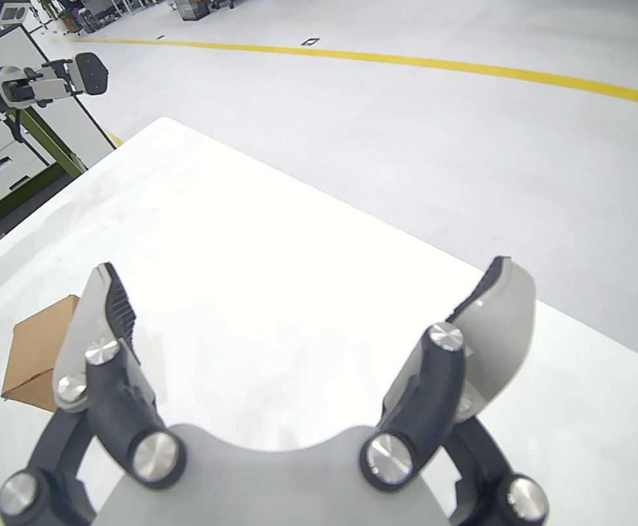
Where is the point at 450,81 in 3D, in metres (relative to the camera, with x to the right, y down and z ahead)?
(0.682, -0.938, 1.532)

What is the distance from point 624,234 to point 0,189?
2330 millimetres

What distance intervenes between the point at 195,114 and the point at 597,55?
223.7cm

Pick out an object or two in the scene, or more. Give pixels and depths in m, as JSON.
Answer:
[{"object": "carton", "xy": [38, 355], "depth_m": 0.268}]

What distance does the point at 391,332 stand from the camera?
0.292 m

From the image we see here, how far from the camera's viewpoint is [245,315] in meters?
0.337

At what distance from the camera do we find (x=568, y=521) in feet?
0.651

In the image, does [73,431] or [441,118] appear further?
[441,118]

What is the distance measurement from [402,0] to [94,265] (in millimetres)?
2966

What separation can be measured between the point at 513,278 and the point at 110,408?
10.6 cm

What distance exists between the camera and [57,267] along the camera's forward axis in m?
0.452

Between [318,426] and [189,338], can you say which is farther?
[189,338]

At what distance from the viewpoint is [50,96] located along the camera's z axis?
0.352 metres

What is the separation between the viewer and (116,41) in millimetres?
3047

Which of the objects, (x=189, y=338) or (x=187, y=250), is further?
(x=187, y=250)

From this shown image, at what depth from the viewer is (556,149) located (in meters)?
1.147

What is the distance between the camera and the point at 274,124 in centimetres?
164.3

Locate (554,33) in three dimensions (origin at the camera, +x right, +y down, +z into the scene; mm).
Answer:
(1326, -1268, 1589)
